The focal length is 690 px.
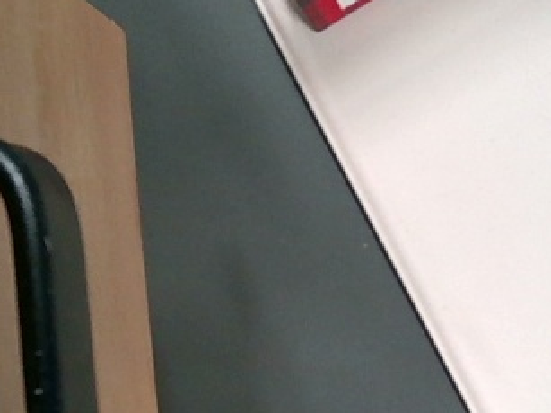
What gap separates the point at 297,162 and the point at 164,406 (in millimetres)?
161

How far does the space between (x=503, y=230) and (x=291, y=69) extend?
0.15 metres

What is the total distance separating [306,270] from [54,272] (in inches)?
10.44

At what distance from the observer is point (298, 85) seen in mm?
395

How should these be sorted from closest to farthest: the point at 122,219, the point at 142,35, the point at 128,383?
the point at 128,383, the point at 122,219, the point at 142,35

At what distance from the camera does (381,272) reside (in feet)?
1.23

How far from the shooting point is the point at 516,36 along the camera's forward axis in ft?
1.19

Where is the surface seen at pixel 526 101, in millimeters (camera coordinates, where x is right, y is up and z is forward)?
(133, 56, 359)

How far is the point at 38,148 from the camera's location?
0.20 m

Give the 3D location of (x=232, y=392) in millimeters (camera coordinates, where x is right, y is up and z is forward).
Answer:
(-24, -106, 391)

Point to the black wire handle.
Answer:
(49, 347)

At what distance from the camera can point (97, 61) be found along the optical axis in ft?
0.82

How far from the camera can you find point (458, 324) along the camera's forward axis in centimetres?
35.7

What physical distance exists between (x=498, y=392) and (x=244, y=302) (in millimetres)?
148

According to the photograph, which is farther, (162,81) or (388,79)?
(162,81)

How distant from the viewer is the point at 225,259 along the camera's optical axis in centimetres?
40.0

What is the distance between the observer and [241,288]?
395 mm

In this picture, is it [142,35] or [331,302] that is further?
[142,35]
